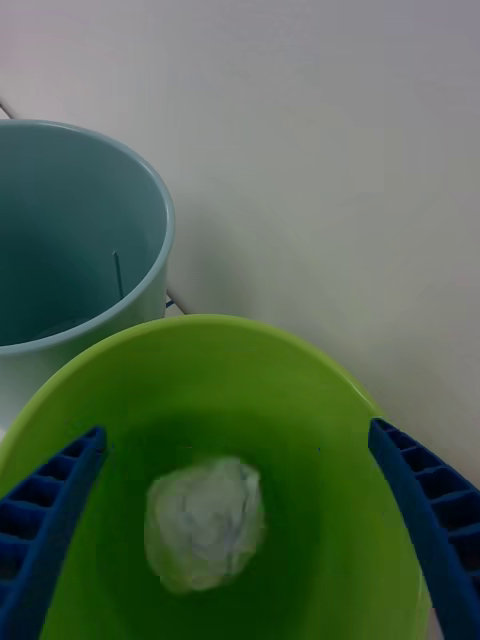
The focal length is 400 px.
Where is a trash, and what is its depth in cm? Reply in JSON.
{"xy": [204, 521], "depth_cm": 26.3}
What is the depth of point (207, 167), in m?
0.30
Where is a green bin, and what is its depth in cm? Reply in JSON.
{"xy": [330, 400], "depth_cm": 20.0}
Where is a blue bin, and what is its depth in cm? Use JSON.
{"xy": [71, 249], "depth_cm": 33.8}
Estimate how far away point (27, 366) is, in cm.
17.8
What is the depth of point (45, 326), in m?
0.39
